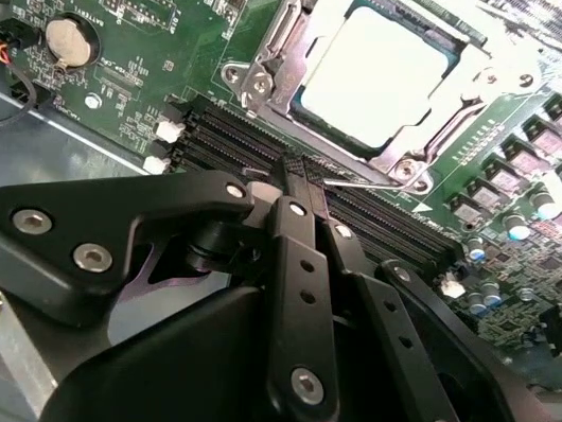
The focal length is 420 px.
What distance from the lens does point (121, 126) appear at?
19.7 centimetres

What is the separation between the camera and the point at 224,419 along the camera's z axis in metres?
0.06

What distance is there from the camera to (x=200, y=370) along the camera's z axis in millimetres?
65

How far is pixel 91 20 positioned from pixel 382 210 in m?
0.15

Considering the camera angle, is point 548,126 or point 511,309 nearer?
point 548,126

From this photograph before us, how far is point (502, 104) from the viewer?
160 millimetres

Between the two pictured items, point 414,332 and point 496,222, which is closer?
point 414,332

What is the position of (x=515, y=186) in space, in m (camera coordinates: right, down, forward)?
(0.098, -0.010, 0.179)

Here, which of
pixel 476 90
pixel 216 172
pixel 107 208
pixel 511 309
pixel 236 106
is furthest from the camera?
pixel 511 309

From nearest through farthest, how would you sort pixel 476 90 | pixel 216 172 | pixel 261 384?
pixel 261 384, pixel 216 172, pixel 476 90

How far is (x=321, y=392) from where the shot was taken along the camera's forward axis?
0.06 m

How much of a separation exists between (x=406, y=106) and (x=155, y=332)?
12.8cm

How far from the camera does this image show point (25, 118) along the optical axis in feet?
0.62

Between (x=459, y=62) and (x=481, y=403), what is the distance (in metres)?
0.11

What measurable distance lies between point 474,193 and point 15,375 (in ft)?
0.56

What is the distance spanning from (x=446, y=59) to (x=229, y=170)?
10.2 centimetres

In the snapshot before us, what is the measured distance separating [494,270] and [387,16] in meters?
0.13

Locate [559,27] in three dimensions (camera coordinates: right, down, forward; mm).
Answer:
(91, -60, 140)

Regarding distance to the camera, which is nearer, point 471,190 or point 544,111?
point 544,111

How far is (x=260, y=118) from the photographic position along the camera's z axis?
0.587ft

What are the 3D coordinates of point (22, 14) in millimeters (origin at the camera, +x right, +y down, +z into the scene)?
(-110, -84, 171)

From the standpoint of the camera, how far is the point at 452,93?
0.15 m

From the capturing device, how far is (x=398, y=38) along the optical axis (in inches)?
5.71
